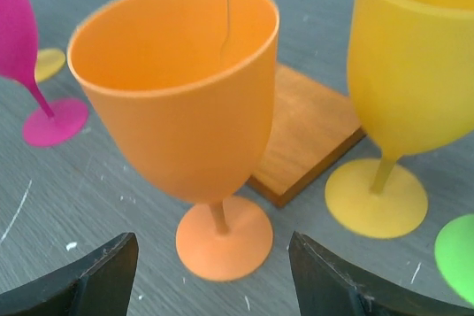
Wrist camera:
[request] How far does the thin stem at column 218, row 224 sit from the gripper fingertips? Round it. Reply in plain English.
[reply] Straight-line range from the fingertips to the thin stem at column 218, row 224: 0.10 m.
